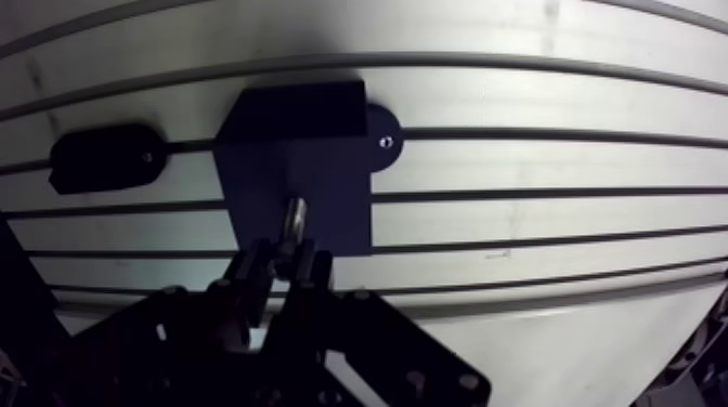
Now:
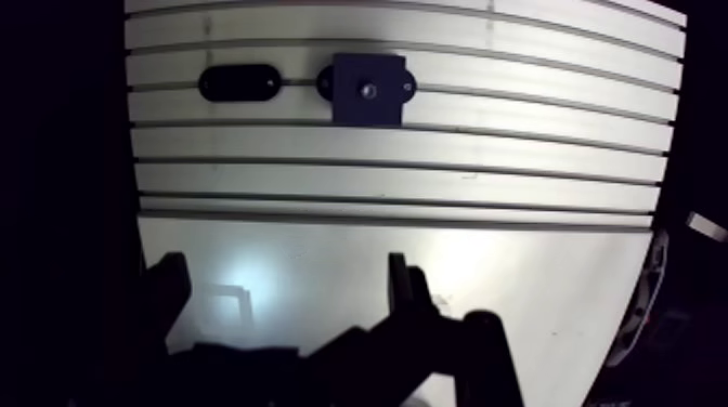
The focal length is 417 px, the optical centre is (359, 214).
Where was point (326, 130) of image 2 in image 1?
hidden
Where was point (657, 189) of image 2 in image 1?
out of view
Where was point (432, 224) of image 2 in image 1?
[439, 314]
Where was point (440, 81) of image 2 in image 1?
[448, 122]
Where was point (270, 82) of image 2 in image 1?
[147, 156]
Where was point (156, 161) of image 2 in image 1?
[48, 255]
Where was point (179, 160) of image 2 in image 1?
[74, 253]
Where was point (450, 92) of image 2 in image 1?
[470, 135]
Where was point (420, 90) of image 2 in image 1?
[413, 137]
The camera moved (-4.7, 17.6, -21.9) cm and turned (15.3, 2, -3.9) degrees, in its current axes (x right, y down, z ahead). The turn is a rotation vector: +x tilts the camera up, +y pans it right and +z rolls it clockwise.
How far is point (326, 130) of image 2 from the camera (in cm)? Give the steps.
Match in image 1: hidden, so can't triangulate
Depth ≈ 50.6 cm
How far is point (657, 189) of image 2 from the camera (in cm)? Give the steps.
Match in image 1: out of view, so can't triangulate
Depth ≈ 53.6 cm
